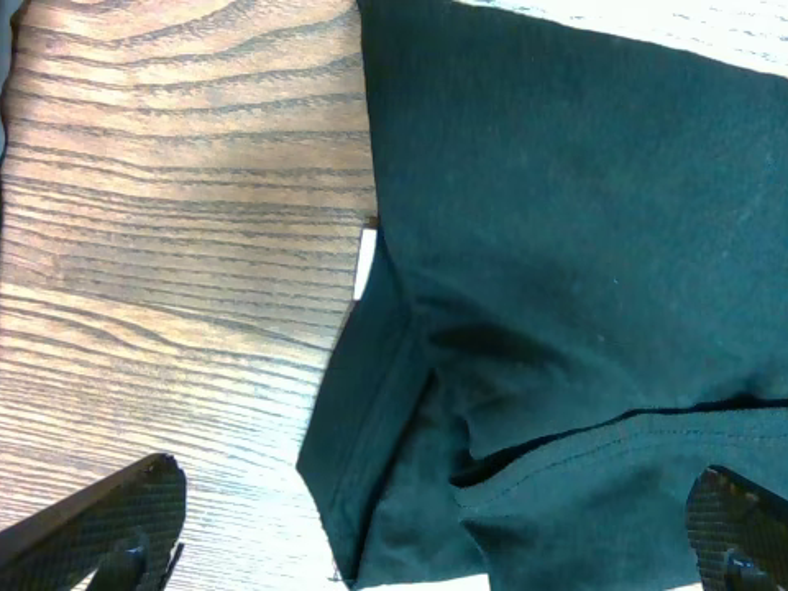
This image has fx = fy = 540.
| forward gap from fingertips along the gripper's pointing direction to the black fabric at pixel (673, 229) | 9.2 cm. |
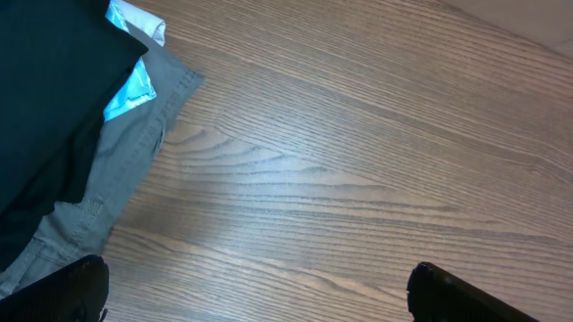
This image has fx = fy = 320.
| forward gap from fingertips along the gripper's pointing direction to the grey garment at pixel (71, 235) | 13.9 cm. |
